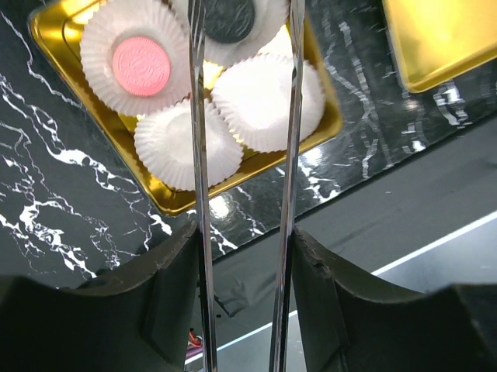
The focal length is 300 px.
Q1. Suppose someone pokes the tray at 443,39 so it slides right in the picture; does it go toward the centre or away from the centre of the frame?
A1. away from the centre

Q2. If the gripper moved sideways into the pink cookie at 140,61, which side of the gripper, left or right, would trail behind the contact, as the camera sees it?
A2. right

